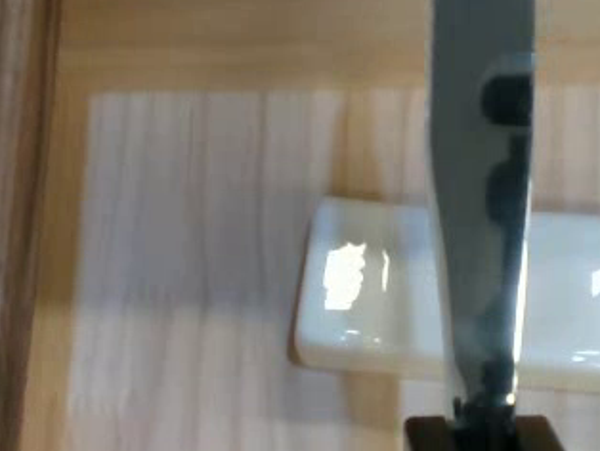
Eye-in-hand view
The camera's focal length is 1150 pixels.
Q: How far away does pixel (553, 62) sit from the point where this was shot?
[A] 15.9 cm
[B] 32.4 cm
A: B
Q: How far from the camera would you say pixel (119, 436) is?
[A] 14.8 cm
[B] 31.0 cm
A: B
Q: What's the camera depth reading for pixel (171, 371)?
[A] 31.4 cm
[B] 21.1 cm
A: A
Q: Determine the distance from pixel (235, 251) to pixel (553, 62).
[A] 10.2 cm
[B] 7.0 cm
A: A
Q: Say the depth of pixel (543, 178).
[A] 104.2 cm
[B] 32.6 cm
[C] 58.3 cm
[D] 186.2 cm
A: B
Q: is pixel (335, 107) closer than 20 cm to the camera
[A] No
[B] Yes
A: A
